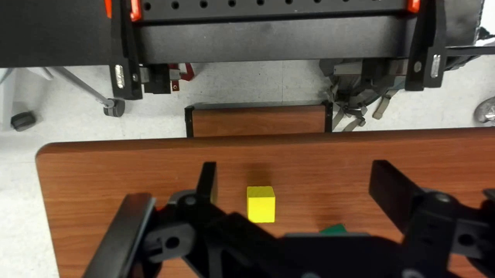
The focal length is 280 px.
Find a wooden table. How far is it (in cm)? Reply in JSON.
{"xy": [317, 170], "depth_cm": 32.8}
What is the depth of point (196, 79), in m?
1.076
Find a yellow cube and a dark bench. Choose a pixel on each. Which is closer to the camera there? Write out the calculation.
Yellow cube: at (261, 204), depth: about 30.4 cm
Dark bench: at (270, 40), depth: about 27.6 cm
Comparison: 27.6 < 30.4
Closer: dark bench
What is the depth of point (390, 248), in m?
0.090
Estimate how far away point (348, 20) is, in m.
0.268
